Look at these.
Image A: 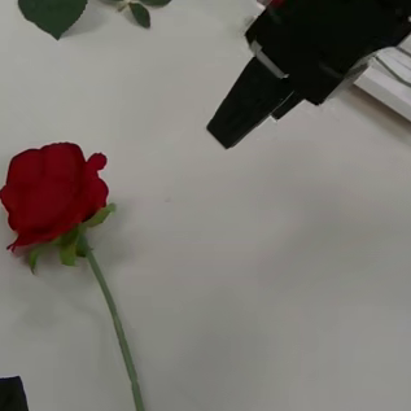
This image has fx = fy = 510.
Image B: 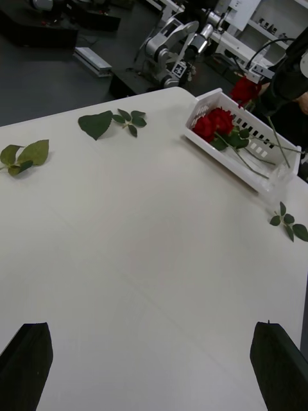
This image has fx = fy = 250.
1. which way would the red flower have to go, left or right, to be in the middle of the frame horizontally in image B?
left
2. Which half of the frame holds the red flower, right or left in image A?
left
